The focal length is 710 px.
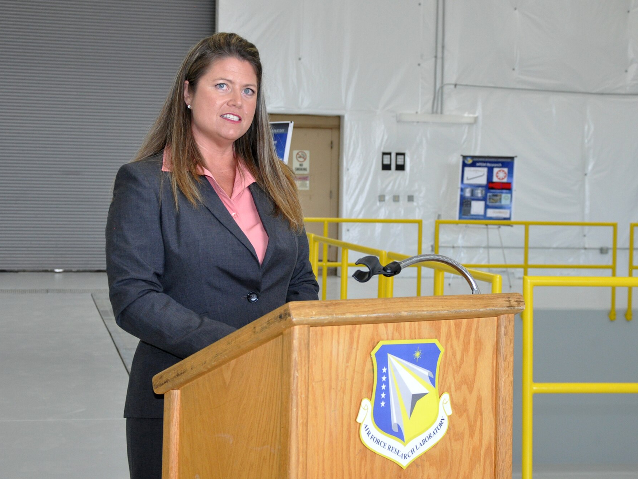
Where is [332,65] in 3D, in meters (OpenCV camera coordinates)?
(0.20, -2.61, 10.62)

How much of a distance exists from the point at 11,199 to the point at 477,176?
22.9 ft

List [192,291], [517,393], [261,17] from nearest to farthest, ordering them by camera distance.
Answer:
[192,291] < [517,393] < [261,17]

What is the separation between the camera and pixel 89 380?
5006 mm

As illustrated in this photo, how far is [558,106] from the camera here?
1109 centimetres

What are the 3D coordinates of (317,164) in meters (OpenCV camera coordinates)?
(-0.03, -1.17, 11.01)

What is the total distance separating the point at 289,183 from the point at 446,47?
958cm

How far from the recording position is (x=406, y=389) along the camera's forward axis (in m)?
1.14

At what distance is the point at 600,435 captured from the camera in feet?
26.7

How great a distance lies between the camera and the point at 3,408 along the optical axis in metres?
4.36

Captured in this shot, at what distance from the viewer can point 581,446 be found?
7944 millimetres

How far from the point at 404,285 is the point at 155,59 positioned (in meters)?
5.11

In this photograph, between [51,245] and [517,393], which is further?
[51,245]

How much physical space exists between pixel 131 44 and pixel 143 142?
9.64 meters

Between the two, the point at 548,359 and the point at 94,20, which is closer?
the point at 548,359

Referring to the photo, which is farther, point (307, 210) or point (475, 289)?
point (307, 210)

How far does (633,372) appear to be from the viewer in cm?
788

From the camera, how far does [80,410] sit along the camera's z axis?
4.34 m

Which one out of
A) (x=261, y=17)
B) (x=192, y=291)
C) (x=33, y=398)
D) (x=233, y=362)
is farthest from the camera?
(x=261, y=17)

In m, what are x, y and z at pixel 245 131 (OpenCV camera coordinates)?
(-0.18, -0.27, 1.78)

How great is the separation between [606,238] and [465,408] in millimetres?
10876

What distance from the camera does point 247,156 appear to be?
6.15ft

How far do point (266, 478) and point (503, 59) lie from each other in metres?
10.8
